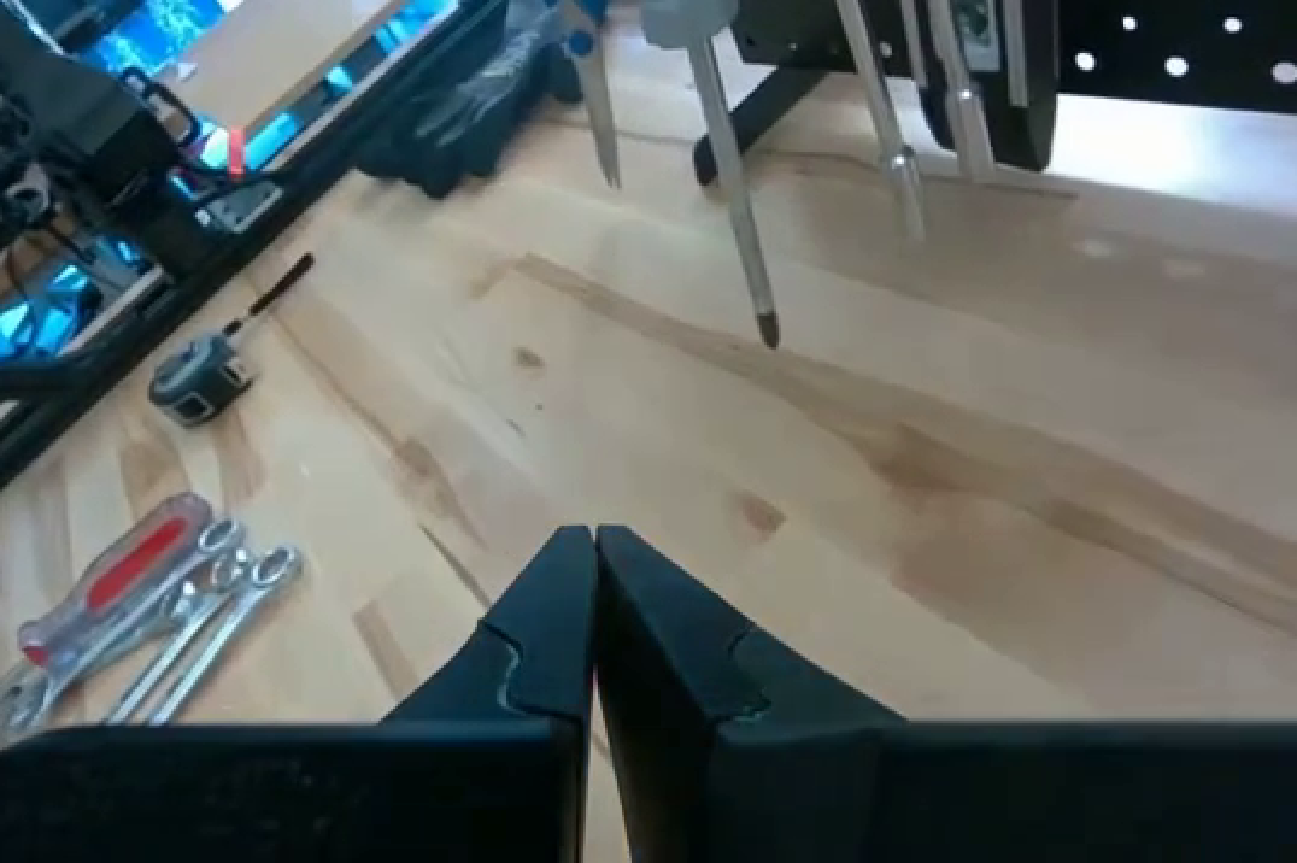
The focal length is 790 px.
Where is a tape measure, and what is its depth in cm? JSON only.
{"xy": [203, 377], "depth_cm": 47.0}
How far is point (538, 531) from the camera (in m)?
0.288
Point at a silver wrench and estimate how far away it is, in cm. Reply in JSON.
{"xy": [273, 572], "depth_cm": 34.8}
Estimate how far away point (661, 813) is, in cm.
7.1
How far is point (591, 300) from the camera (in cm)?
35.8
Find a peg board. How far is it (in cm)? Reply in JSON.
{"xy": [1206, 51], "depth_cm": 21.3}
